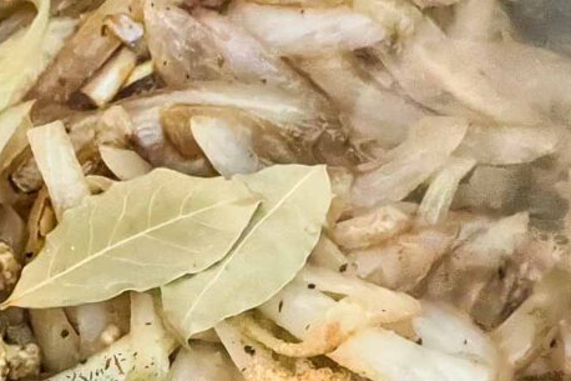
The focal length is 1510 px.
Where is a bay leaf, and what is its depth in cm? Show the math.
Location: (135, 240)
Edge pixels: (5, 304), (252, 194)
Size in the image = sqrt((252 - 5)^2 + (304 - 194)^2) = 270 px
Physical size ≈ 6.2 cm
Depth = focal length * physical size / size in the image = 1510 * 6.2 / 270 = 34.7 cm
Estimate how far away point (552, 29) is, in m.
0.38
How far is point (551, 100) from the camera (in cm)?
36.6
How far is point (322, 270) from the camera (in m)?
0.35
